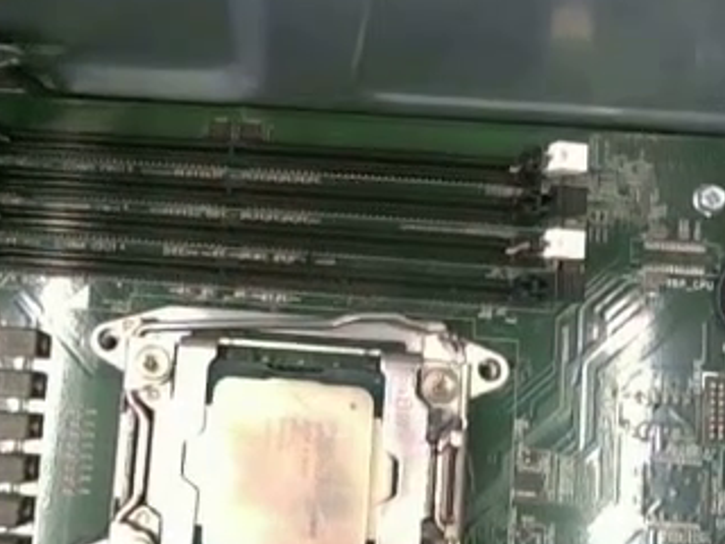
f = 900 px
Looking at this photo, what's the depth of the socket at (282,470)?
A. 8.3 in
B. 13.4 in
A
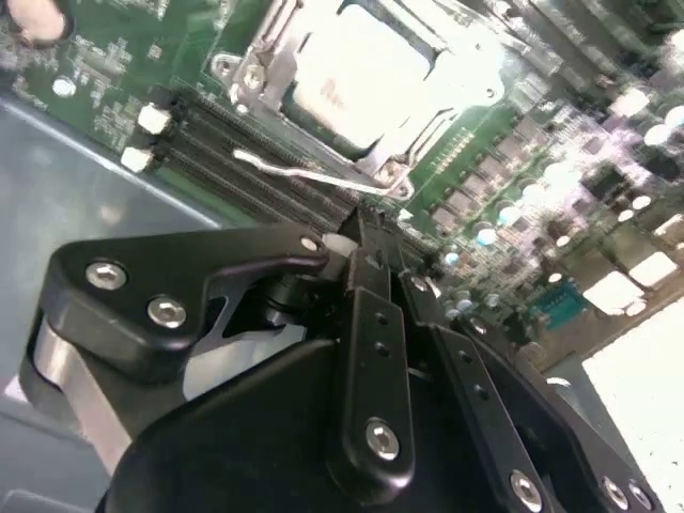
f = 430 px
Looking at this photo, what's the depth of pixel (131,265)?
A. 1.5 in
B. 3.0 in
B
